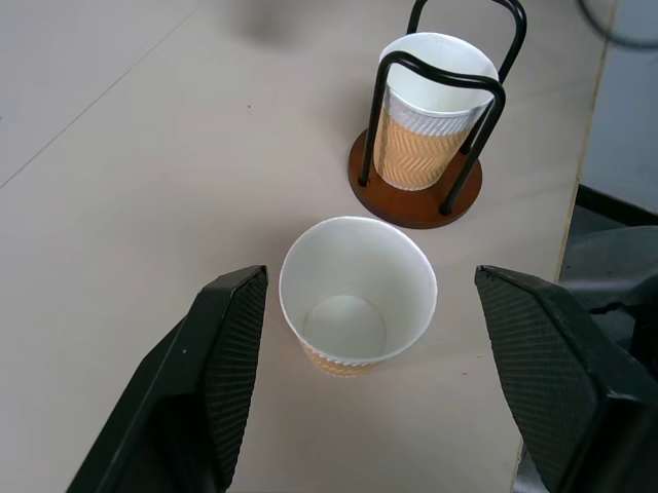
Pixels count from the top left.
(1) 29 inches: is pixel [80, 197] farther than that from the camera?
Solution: nope
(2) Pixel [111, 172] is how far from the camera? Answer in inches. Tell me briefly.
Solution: It's about 13 inches away.
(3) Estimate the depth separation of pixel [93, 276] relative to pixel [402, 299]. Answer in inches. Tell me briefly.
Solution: Pixel [93, 276] is farther by 2 inches.
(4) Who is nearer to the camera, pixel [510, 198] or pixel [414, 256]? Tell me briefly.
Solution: It looks like pixel [414, 256] is nearer.
